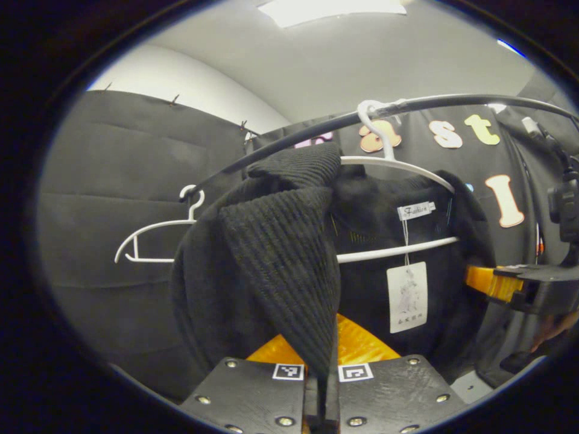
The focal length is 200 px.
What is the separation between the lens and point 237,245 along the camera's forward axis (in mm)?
72

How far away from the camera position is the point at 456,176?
190 millimetres

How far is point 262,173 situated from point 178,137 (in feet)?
3.94

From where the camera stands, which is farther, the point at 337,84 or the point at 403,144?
the point at 337,84

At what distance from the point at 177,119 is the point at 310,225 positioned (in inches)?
54.08

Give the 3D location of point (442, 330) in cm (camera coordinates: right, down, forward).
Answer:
(21.2, 19.1, 16.5)

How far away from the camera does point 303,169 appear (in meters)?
0.12

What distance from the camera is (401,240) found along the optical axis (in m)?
0.20

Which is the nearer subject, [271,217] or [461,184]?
[271,217]

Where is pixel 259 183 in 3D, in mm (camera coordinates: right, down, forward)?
(-22, -27, 134)

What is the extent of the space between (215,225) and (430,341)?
1.077 ft

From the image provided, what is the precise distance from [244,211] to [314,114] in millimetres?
3172

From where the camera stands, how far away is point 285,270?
0.07m

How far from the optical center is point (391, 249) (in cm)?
18.8

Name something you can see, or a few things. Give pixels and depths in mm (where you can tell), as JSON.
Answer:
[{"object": "black rail", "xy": [455, 101], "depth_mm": 136}, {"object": "paper tag", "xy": [407, 296], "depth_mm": 190}, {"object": "white hanger", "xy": [400, 166]}, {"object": "black ribbed knit garment", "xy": [274, 252], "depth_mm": 75}, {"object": "ceiling light", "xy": [328, 7]}]

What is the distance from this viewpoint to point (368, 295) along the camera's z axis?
19.3 cm

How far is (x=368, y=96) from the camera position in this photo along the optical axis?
208.4 centimetres

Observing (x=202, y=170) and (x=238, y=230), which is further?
(x=202, y=170)
